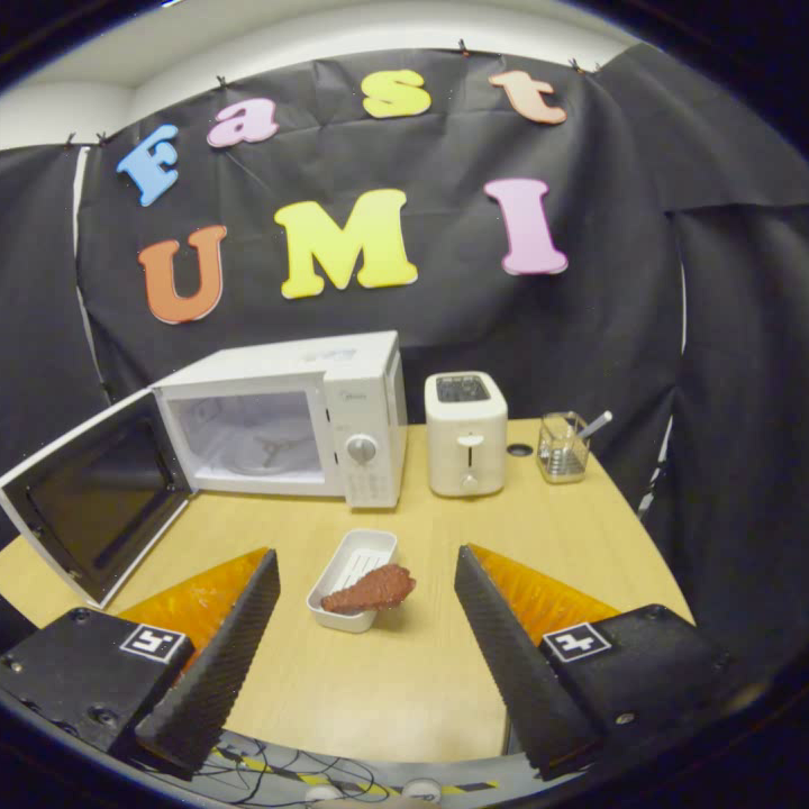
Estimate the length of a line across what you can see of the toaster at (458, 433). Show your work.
Actual size: about 11.9 cm
Opposite edges: (427, 436), (505, 431)
Size in pixels = sqrt((505 - 427)^2 + (436 - 431)^2) = 78 px
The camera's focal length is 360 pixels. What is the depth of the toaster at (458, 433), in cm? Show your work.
Depth = focal length * actual size / size in pixels = 360 * 11.9 / 78 = 54.9 cm
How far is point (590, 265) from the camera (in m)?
0.728
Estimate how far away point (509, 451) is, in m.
0.678
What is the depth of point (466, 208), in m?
0.755
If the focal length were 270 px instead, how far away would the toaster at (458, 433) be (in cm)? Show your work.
Depth = focal length * actual size / size in pixels = 270 * 11.9 / 78 = 41.2 cm
